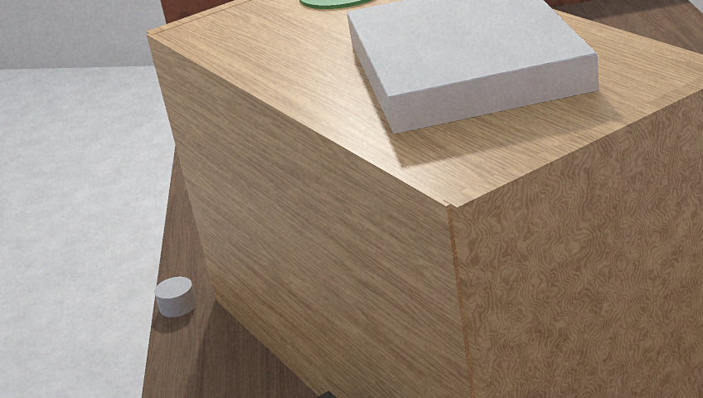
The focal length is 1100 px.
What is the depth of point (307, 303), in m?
1.021
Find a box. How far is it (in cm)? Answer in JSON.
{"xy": [467, 58], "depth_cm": 85.4}
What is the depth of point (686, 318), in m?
0.905
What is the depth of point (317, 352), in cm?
105.3
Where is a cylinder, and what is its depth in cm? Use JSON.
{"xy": [175, 297], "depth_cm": 124.9}
